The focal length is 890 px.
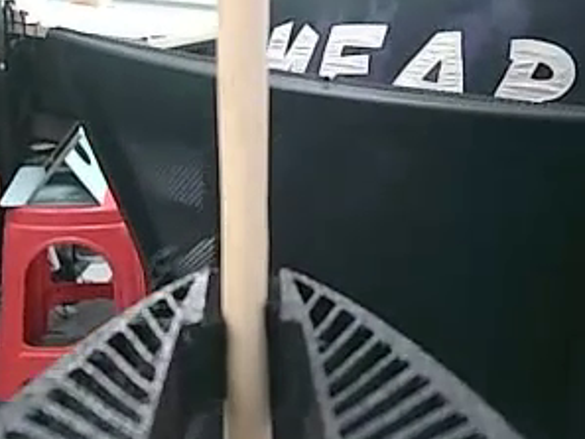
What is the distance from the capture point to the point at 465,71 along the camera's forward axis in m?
0.608

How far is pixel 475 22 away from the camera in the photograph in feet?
2.021

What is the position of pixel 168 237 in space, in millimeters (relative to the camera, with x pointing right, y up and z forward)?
(-97, -14, 702)

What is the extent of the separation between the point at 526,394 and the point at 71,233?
102.9 cm

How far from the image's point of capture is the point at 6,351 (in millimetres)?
1529

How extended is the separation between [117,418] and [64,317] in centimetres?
165.7

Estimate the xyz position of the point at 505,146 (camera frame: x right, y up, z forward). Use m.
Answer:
(0.119, 0.041, 0.499)

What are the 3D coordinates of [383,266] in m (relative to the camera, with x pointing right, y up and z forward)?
(0.059, -0.030, 0.582)

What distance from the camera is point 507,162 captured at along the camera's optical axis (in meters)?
0.504

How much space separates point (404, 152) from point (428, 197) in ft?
0.106

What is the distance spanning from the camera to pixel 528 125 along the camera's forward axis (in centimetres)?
48.5

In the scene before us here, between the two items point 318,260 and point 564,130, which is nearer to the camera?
point 564,130

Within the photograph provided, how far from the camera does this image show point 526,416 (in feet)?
1.960

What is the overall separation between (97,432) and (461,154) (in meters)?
0.436

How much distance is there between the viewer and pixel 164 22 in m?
1.877

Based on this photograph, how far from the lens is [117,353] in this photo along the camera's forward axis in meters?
0.110

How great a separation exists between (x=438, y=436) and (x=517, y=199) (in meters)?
0.433

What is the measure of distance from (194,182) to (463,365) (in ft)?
0.737

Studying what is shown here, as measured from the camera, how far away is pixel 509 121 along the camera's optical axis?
48.9 cm
